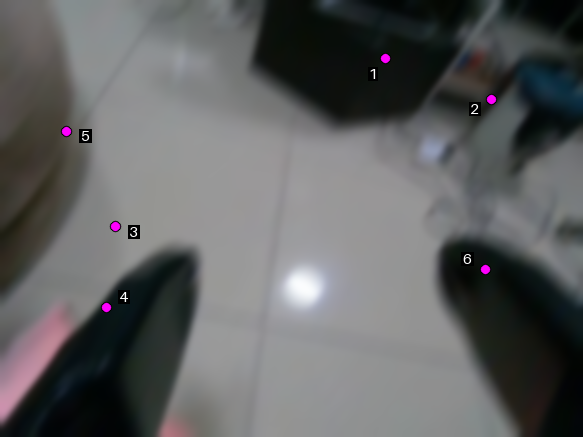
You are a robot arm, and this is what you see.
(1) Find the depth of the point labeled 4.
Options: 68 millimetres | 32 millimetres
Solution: 68 millimetres
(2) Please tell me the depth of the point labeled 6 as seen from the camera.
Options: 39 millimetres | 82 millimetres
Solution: 82 millimetres
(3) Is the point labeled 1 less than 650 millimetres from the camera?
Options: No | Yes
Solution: No
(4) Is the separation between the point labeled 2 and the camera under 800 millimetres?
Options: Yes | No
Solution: No
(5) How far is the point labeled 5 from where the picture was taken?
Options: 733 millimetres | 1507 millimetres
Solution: 733 millimetres
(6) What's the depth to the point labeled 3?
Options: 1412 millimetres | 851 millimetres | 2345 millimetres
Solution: 851 millimetres
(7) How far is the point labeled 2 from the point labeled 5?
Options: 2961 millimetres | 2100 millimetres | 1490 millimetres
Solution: 1490 millimetres
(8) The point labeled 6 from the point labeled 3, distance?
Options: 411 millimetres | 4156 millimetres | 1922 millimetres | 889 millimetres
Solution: 889 millimetres
